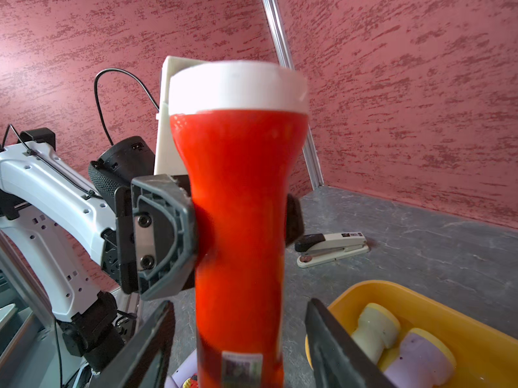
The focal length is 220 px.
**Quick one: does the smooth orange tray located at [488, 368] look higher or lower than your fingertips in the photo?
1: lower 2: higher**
1

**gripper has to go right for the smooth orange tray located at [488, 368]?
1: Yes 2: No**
1

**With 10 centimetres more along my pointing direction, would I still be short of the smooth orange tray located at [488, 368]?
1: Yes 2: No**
2

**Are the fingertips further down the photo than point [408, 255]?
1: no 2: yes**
2

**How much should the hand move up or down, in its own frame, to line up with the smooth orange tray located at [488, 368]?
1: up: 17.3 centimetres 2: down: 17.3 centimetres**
2

